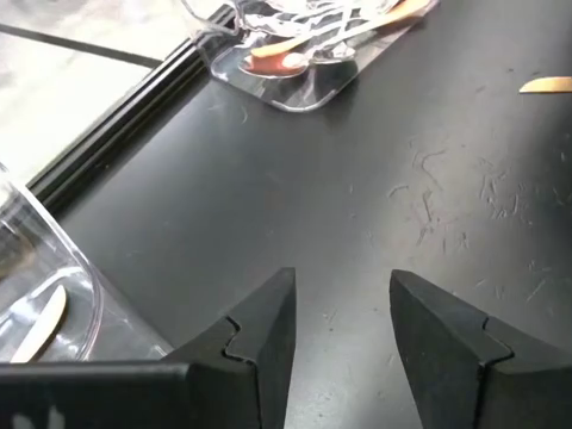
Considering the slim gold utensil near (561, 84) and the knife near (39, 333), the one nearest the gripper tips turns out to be the knife.
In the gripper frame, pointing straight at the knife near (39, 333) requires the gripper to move down.
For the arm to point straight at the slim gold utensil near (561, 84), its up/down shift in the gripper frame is 0.052 m up.
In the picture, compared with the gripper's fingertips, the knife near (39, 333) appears lower.
